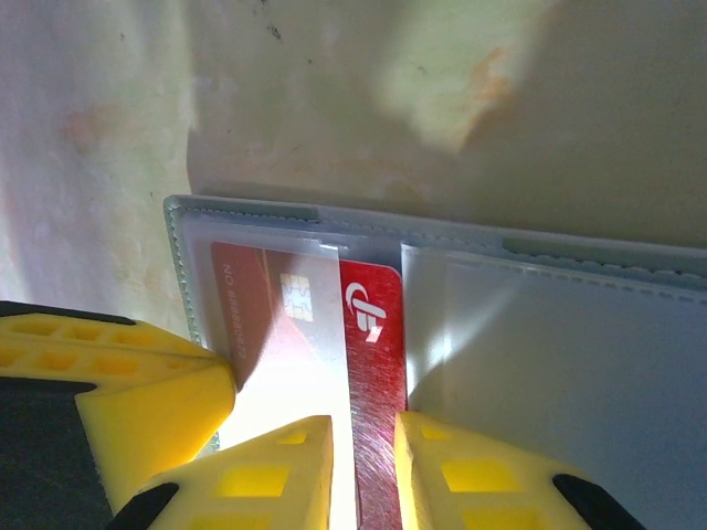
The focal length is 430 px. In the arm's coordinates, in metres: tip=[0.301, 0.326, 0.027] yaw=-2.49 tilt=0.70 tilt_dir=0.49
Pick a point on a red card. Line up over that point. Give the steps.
Red card: pixel (376, 331)
Spot straight below the gripper: (385, 416)
Gap right in the image ≈ -0.002 m
Gap up in the image ≈ 0.022 m
Image right, in the arm's axes = (cos(yaw), sin(yaw)) = (cos(-2.49), sin(-2.49)) = (-0.795, -0.606)
Image up, in the arm's axes = (-sin(yaw), cos(yaw)) = (0.606, -0.795)
Move = gap right × image right + gap up × image up = -0.002 × (-0.795, -0.606) + 0.022 × (0.606, -0.795) = (0.015, -0.016) m
Goal = tip + move = (0.301, 0.326) + (0.015, -0.016) = (0.316, 0.310) m
Distance to move = √(0.015² + (-0.016)²) = 0.022 m
Already lined up (within 0.02 m)? 0.022 ≥ 0.02, so no
